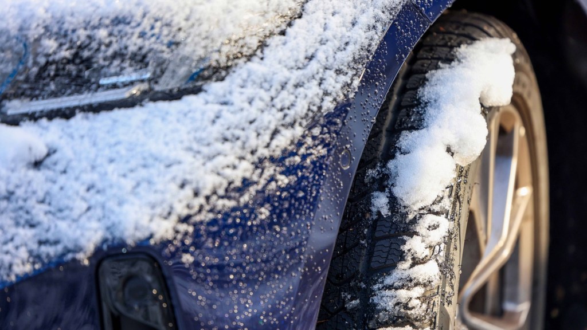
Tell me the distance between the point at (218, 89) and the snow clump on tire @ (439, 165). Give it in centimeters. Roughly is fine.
27 centimeters
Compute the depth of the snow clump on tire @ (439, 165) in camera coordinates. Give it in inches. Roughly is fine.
38 inches
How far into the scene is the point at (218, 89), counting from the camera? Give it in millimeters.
878 millimeters
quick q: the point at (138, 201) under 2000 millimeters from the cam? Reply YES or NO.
YES
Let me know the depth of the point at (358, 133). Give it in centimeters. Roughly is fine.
91 centimeters
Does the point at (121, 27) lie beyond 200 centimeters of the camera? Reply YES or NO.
NO
